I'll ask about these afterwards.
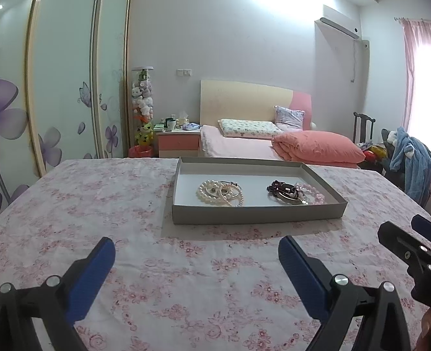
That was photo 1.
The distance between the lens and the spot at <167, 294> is 18.2 cm.
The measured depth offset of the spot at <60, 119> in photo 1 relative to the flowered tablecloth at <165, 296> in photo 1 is 70.9 cm.
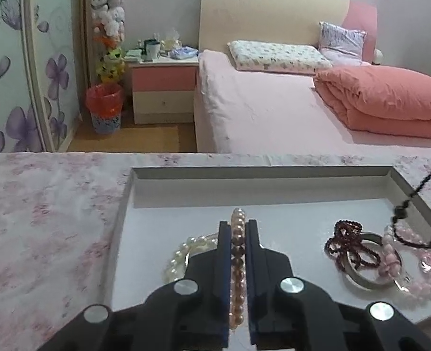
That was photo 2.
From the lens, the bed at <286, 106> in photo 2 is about 132.6 cm away.
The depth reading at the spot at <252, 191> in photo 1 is 41.0 cm.
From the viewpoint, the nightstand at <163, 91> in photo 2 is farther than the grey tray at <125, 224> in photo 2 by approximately 162.5 cm.
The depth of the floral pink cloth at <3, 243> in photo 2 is 23.8 cm.
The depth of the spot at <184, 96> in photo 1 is 221.8 cm.
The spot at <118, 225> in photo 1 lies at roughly 27.6 cm from the camera.
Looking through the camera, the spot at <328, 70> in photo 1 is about 226.1 cm away.
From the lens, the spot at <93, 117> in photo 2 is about 184.1 cm away.
